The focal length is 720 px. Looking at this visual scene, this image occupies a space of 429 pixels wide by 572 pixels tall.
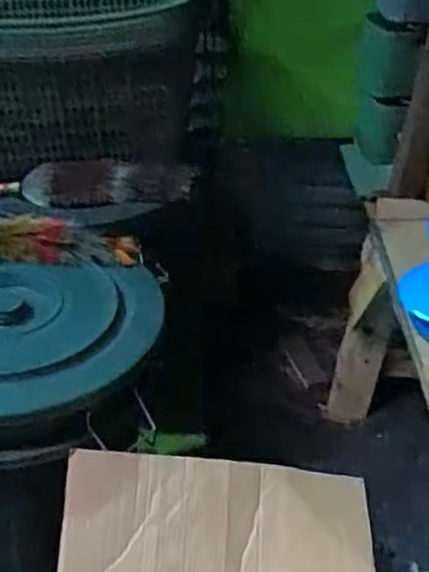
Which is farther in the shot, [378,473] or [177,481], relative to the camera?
[378,473]

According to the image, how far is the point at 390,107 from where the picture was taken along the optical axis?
5.306ft

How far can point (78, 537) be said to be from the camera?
96.4 cm

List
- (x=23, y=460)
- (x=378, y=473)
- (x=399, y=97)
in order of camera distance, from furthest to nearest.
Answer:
(x=378, y=473) → (x=399, y=97) → (x=23, y=460)

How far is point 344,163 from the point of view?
183.7 cm

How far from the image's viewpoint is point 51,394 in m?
0.956

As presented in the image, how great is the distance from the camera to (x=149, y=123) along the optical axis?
1338mm

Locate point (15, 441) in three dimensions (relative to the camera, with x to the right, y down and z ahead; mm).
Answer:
(-261, 204, 938)

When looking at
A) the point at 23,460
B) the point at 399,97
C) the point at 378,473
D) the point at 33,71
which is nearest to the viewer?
the point at 23,460

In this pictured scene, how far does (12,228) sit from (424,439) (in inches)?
44.13

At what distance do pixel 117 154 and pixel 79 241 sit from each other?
0.771 feet

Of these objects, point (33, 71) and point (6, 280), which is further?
point (33, 71)

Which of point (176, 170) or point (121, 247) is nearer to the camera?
point (121, 247)

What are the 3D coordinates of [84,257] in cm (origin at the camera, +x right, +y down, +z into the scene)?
(-21.6, -4.7, 119.0)

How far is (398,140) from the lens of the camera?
1661mm

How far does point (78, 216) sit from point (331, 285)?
95.2cm

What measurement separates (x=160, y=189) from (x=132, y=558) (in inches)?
26.11

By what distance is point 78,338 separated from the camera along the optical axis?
104.7 centimetres

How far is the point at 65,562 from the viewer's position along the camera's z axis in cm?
96.0

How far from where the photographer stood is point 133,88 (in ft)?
4.261

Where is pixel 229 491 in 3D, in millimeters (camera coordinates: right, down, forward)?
(20, 277, 971)

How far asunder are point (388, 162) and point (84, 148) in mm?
779

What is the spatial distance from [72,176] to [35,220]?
16.7 cm
